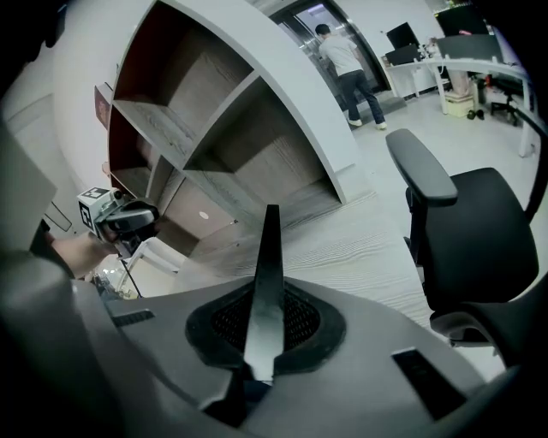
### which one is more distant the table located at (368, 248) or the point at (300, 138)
The point at (300, 138)

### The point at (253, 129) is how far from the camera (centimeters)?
29.5 cm

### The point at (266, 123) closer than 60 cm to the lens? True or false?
True

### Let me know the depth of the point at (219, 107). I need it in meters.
0.158 m

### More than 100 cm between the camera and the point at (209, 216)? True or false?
False

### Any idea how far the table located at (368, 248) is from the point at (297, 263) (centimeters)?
13.0 cm

